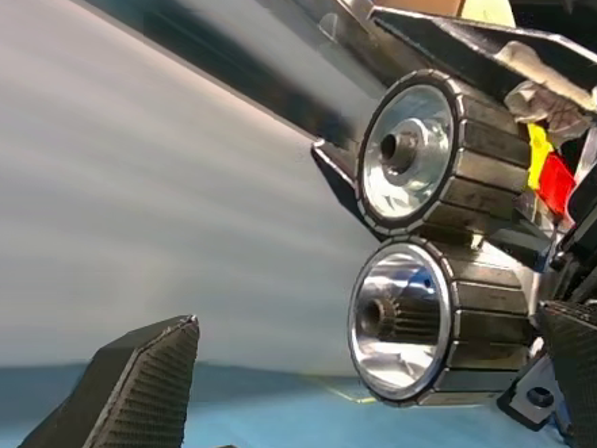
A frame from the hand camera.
The z-distance from the camera to point (x=402, y=229) is one hundred twenty-eight millimetres.
Of point (x=505, y=283) and point (x=102, y=387), the more remote from the camera is point (x=505, y=283).
distance from point (x=485, y=126) to point (x=401, y=386) is roughly sixty-seven millimetres
From where the picture was taken, point (x=485, y=126) is about one hundred nineteen millimetres away.
